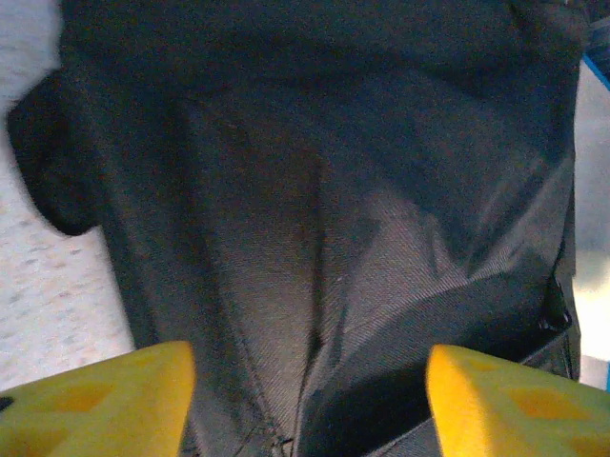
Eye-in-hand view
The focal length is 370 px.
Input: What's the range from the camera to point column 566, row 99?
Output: 220 mm
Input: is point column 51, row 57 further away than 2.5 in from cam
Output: yep
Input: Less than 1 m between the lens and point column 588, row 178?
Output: yep
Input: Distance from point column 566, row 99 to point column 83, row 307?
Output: 286 mm
